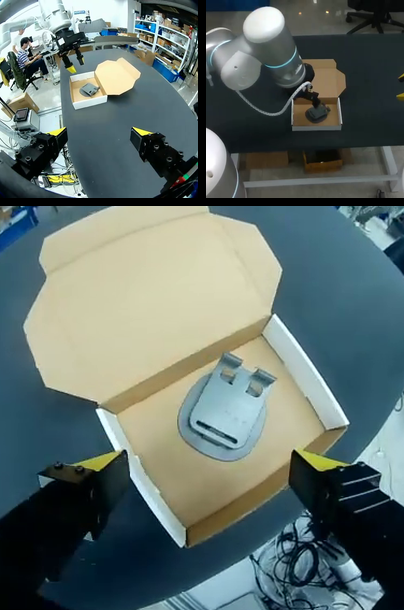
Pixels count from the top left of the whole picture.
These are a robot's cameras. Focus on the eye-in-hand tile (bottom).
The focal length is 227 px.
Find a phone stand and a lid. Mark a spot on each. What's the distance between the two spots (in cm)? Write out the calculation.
Phone stand: at (226, 418), depth: about 22.0 cm
Lid: at (144, 293), depth: about 19.5 cm
Offset in the image plane: about 14.1 cm
Depth offset = 22.0 - 19.5 = 2.5 cm
Distance = sqrt(offset in the image plane^2 + depth offset^2) = sqrt(14.1^2 + 2.5^2) = 14.3 cm
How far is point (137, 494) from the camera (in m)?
0.20
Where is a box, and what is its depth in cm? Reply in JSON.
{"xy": [306, 375], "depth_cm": 23.4}
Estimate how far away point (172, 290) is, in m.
0.20
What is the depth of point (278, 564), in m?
0.68
